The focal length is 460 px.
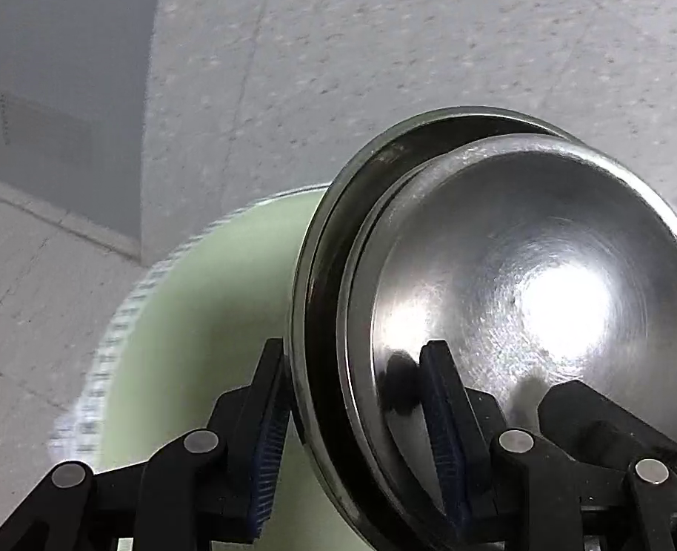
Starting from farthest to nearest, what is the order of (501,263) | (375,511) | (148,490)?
(501,263), (375,511), (148,490)

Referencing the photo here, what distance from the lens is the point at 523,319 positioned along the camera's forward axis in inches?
5.66

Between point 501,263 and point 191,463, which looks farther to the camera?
point 501,263

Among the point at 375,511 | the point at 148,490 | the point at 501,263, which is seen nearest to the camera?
the point at 148,490

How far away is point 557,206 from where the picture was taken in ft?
0.47

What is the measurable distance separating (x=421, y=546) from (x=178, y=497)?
6.4 centimetres

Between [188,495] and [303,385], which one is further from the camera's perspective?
[303,385]

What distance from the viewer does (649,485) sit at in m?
0.06

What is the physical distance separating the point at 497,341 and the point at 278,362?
7.0 cm

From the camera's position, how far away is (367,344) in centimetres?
11.1

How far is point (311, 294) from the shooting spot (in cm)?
11.8

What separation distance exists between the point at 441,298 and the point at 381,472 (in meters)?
0.05

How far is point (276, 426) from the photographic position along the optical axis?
9.6 centimetres

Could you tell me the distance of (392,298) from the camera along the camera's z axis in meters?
0.12

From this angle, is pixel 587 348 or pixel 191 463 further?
pixel 587 348

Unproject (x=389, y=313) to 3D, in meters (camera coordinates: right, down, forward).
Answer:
(0.013, 0.010, 0.122)

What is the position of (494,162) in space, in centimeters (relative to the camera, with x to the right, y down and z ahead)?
(4.5, -3.2, 12.9)

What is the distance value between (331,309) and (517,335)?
6.4 centimetres

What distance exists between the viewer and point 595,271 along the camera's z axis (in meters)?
0.15

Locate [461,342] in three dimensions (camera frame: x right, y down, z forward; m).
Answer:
(0.036, 0.020, 0.135)

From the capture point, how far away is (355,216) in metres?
0.13

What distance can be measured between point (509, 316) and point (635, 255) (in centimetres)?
5.8

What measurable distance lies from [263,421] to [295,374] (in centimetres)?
1.9
